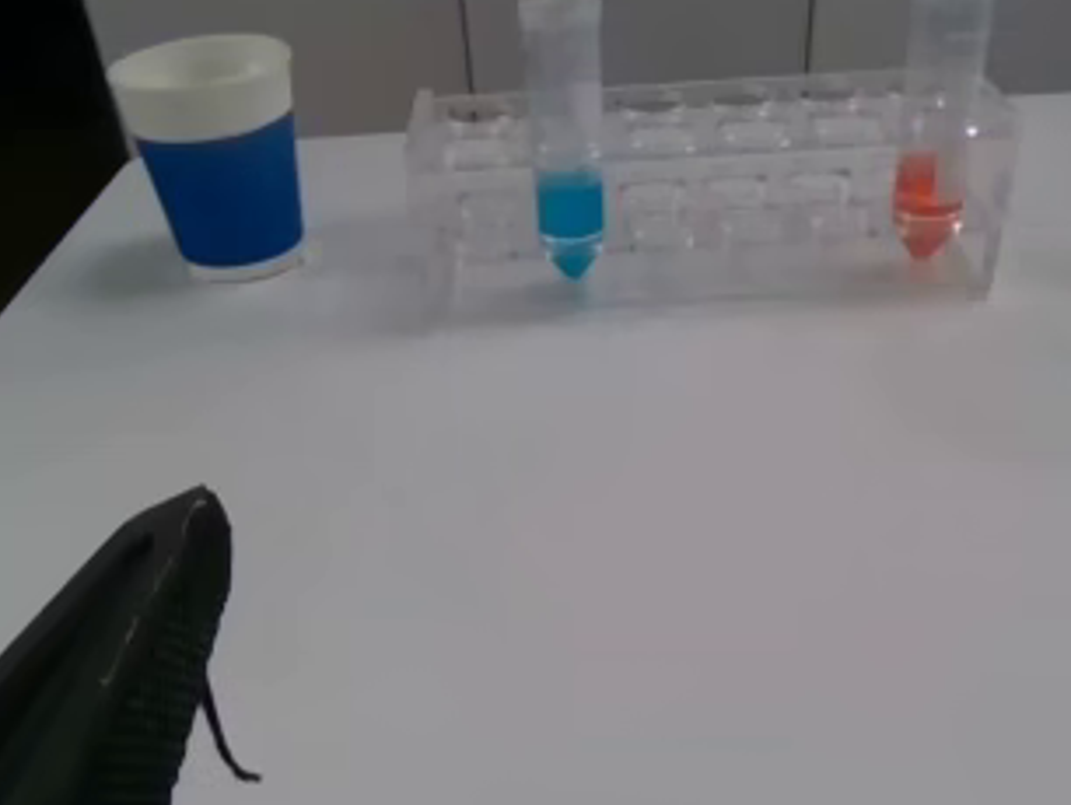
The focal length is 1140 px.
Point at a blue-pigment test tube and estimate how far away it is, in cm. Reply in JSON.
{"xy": [561, 5], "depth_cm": 41.5}
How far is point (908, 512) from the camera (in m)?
0.36
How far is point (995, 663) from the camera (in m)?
0.31
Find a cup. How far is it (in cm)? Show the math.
Pixel: (204, 89)
Opposite edges: (197, 40), (216, 277)
Size in pixels = sqrt((216 - 197)^2 + (277 - 40)^2) = 238 px
True size: about 10.4 cm
Depth = focal length * true size / size in pixels = 1140 * 10.4 / 238 = 49.8 cm
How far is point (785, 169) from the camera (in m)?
0.45
